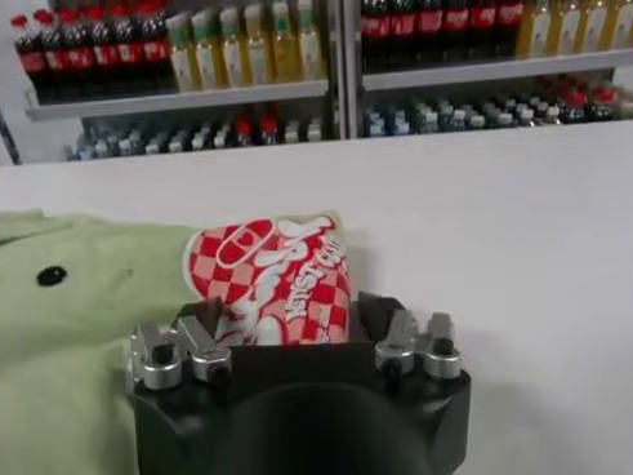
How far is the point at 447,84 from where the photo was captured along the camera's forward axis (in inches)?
56.87

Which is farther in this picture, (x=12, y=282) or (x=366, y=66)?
(x=366, y=66)

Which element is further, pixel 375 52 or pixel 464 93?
pixel 464 93

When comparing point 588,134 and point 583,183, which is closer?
point 583,183

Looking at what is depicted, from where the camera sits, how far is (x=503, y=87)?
1.43 meters

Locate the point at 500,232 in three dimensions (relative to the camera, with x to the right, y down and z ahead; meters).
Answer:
(0.121, -0.003, 0.284)

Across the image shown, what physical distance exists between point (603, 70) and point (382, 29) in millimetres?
849

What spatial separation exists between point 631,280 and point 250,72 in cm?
113.9

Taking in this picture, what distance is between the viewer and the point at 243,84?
47.55 inches

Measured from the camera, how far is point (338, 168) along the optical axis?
0.40 metres

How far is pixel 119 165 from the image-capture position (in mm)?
454

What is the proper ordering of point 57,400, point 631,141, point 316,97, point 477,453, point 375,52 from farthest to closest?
point 316,97
point 375,52
point 631,141
point 57,400
point 477,453

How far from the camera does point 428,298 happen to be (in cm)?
23.2

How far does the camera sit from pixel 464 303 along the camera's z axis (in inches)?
8.96

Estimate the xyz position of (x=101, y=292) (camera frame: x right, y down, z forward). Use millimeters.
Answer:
(-125, 32, 243)

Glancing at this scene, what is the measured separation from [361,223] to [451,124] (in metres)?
1.08

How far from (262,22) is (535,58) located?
0.75 metres

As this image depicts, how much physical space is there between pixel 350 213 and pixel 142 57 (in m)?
1.10

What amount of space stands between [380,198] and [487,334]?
15.7 cm

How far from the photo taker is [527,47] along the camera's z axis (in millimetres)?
1172

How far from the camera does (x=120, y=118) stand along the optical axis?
1.50 metres

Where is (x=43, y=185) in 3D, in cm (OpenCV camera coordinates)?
(-27.6, -5.3, 42.2)

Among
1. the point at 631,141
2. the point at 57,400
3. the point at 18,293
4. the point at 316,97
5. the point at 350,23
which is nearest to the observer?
the point at 57,400
